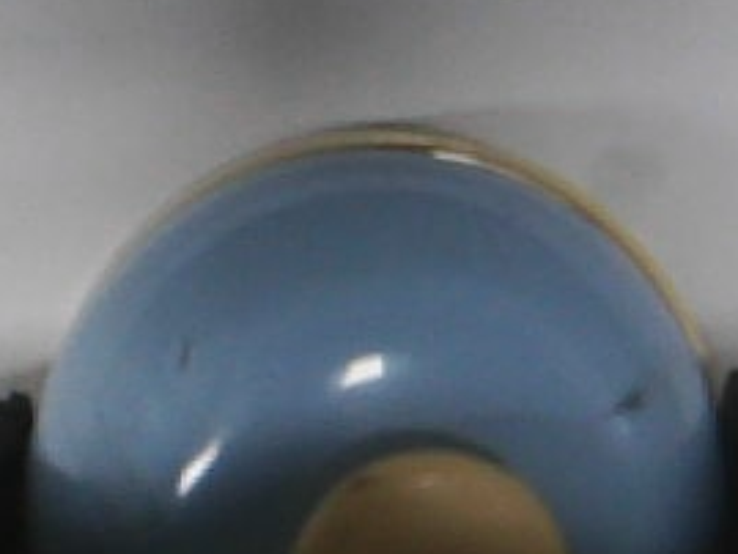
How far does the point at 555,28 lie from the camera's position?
140 mm

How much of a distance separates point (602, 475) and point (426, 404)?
0.57 inches

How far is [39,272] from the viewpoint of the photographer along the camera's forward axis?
13.6 cm

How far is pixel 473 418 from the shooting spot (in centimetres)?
9.7

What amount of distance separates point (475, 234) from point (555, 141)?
0.041 meters

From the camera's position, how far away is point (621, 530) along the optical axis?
0.101 metres

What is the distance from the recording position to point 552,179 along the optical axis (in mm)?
141

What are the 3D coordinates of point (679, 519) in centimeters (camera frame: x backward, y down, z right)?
(-10.3, 1.8, 2.3)

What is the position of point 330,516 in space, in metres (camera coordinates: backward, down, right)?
(-0.092, 0.016, -0.003)

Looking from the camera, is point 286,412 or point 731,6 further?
point 731,6

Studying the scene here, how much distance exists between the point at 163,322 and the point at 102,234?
1.49 inches

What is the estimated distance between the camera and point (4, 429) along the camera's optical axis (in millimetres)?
113

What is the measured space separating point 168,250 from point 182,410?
1.4 cm

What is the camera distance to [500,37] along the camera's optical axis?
0.459 feet

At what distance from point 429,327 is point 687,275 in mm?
55

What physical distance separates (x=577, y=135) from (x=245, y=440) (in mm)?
60

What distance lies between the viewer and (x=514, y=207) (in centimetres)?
10.7

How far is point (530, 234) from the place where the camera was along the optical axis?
4.13 inches

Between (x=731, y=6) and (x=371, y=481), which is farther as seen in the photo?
(x=731, y=6)

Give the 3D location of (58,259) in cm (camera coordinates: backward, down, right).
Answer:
(-13.7, -0.2, -3.1)
